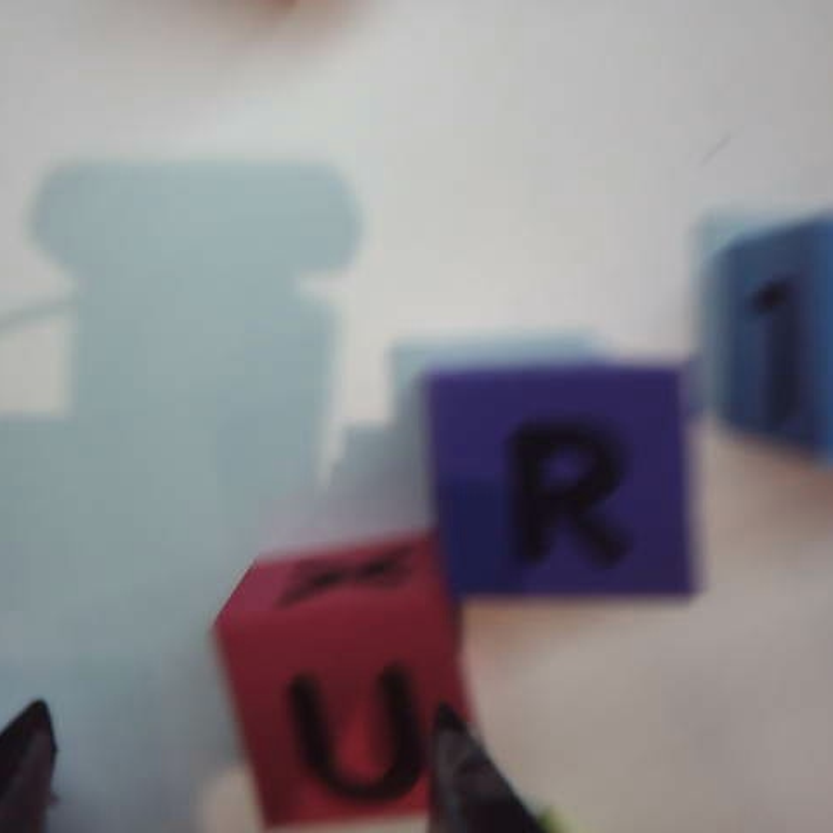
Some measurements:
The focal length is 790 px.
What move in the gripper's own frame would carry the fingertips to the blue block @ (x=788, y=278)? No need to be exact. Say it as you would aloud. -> right by eleven centimetres; up by two centimetres; forward by nine centimetres
